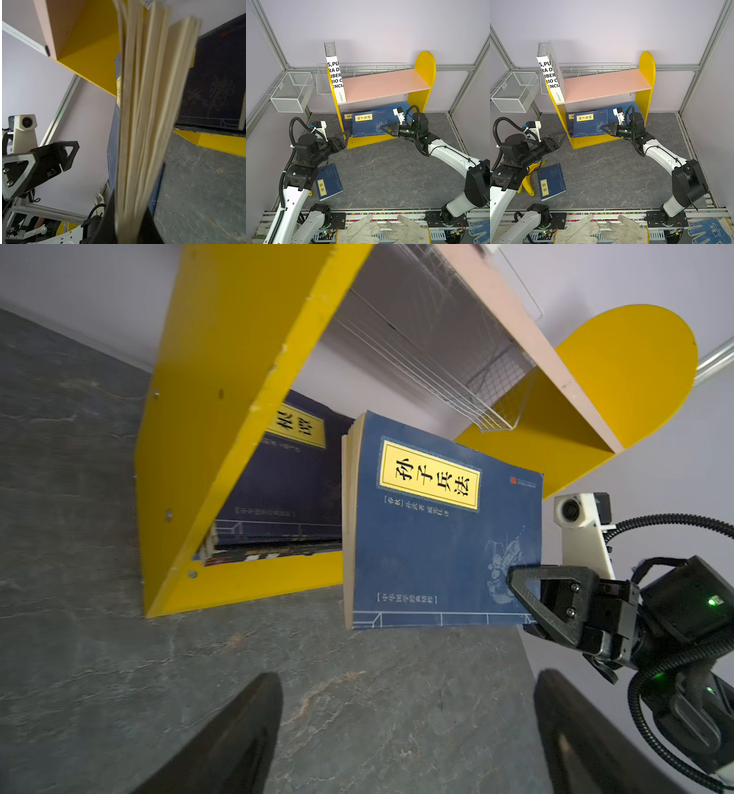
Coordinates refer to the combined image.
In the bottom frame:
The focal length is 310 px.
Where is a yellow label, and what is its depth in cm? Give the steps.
Position in the image: (430, 476)
Edge pixels: (425, 497), (435, 457)
Size in the image = sqrt((435 - 425)^2 + (497 - 457)^2) = 41 px
Physical size ≈ 3.1 cm
Depth = focal length * physical size / size in the image = 310 * 3.1 / 41 = 23.4 cm
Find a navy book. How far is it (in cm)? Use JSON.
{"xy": [439, 553], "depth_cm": 22.8}
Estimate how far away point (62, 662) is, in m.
0.270
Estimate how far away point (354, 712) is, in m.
0.418
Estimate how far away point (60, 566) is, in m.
0.299
